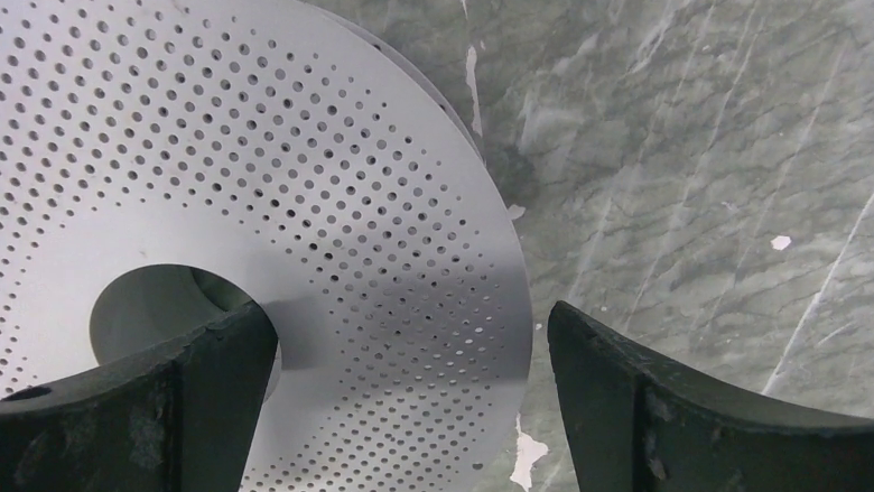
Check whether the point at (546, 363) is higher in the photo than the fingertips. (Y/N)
N.
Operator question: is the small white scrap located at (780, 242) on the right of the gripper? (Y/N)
Y
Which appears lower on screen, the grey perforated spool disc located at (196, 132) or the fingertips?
In the image, the fingertips appear lower than the grey perforated spool disc located at (196, 132).
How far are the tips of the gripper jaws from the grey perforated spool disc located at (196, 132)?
Around 7.6 cm to the grey perforated spool disc located at (196, 132).
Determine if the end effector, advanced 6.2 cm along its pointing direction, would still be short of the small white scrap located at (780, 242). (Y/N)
N
